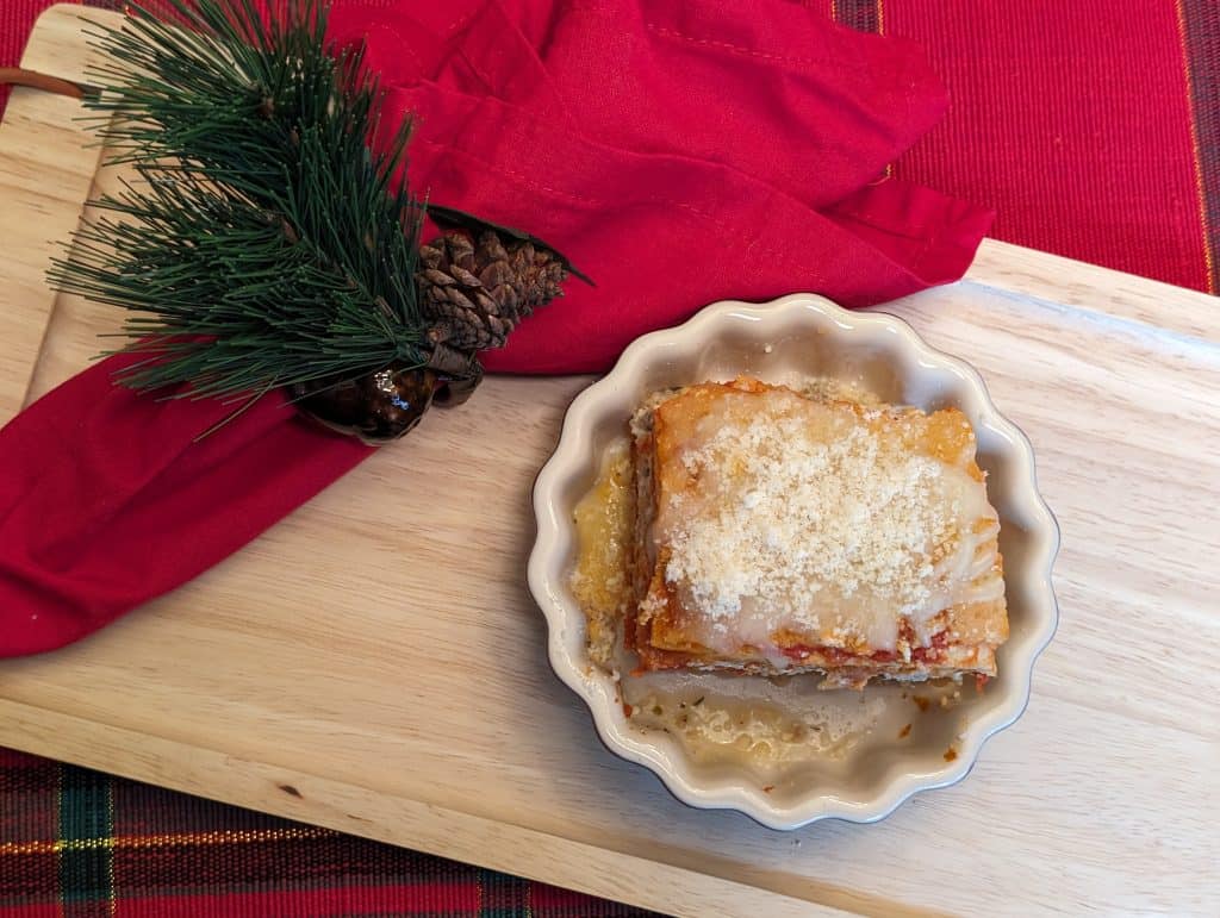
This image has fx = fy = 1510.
Input: At what distance from the camera does the slice of lasagna at (811, 539) appear (cm)? Return JSON.
Output: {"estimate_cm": 36.4}
Input: i need the depth for the white ceramic dish at (797, 360)
In cm, please. Return JSON.
Output: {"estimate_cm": 40.6}
Input: distance from camera to the pine cone at (485, 287) (cm)? Return JSON.
Output: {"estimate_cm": 35.9}
Input: Please report the distance between the lens and point (864, 424). In cm, please. Return JSON.
Output: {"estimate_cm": 37.4}
Input: Are the camera and point (209, 672) less than 75 cm apart? Return JSON.
Output: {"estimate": true}
Input: Tell me the distance between the camera and point (473, 498). In cm, please. Return JSON.
Output: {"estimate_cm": 40.4}
Input: What is the depth value of point (559, 25) (cm)? Return JSON.
Output: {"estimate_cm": 40.1}
